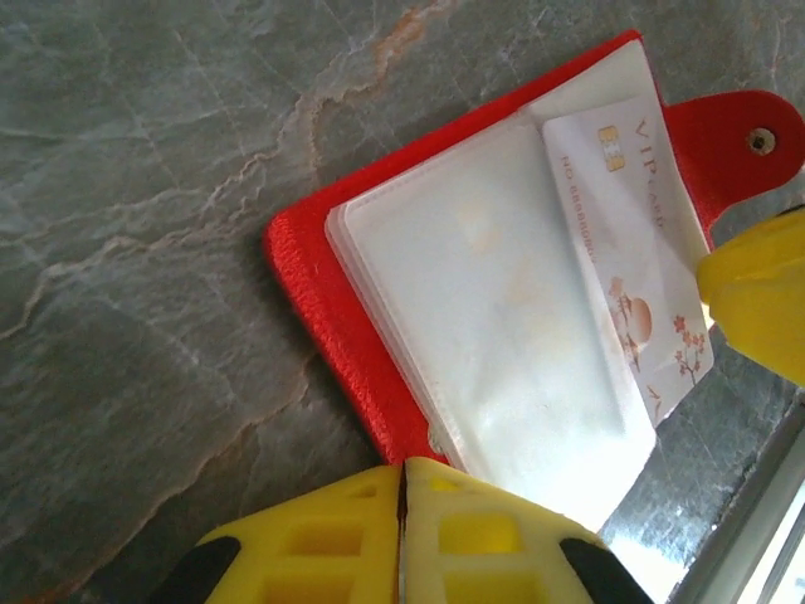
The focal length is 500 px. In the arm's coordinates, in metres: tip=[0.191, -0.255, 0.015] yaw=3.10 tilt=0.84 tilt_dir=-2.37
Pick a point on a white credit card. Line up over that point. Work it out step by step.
White credit card: pixel (610, 154)
Going straight down, the gripper lands at: (382, 480)
Offset right in the image ≈ 0.065 m
Offset up in the image ≈ 0.079 m
Image right, in the arm's axes = (cos(yaw), sin(yaw)) = (cos(3.10), sin(3.10)) = (-0.999, 0.042)
Image up, in the arm's axes = (-sin(yaw), cos(yaw)) = (-0.042, -0.999)
Move = offset right · image right + offset up · image up = 0.065 · (-0.999, 0.042) + 0.079 · (-0.042, -0.999) = (-0.068, -0.076) m
New position = tip + move = (0.191, -0.255) + (-0.068, -0.076) = (0.123, -0.331) m
Distance to move = √((-0.068)² + (-0.076)²) = 0.102 m
Lined up already (within 0.02 m)? 0.102 ≥ 0.02, so no
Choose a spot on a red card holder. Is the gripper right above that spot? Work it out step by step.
Red card holder: pixel (738, 141)
Going straight down, the gripper lands at: (382, 480)
Offset right in the image ≈ 0.140 m
Offset up in the image ≈ 0.100 m
Image right, in the arm's axes = (cos(yaw), sin(yaw)) = (cos(3.10), sin(3.10)) = (-0.999, 0.042)
Image up, in the arm's axes = (-sin(yaw), cos(yaw)) = (-0.042, -0.999)
Move = offset right · image right + offset up · image up = 0.140 · (-0.999, 0.042) + 0.100 · (-0.042, -0.999) = (-0.144, -0.094) m
New position = tip + move = (0.191, -0.255) + (-0.144, -0.094) = (0.047, -0.349) m
Distance to move = √((-0.144)² + (-0.094)²) = 0.172 m
Lined up (within 0.02 m)? 0.172 ≥ 0.02, so no
